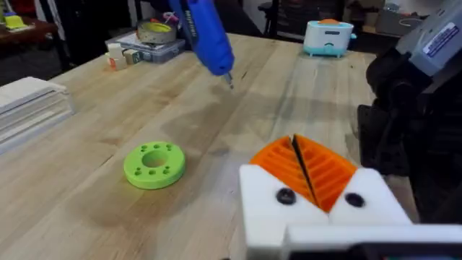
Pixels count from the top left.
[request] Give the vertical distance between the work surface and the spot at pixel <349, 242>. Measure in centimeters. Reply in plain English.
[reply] Its height is 22.4 centimeters.
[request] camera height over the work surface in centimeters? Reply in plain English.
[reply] The camera is at 28.5 centimeters.
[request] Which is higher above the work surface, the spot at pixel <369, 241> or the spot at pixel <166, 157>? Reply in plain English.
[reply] The spot at pixel <369, 241> is higher.
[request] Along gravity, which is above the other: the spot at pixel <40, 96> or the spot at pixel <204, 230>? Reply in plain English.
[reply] It's the spot at pixel <40, 96>.
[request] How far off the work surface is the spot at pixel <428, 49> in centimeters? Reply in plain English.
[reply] Its height is 17.3 centimeters.
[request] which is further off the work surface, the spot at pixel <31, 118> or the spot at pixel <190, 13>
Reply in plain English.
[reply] The spot at pixel <190, 13> is higher.
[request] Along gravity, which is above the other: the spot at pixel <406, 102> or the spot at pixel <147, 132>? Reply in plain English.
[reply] The spot at pixel <406, 102> is higher.
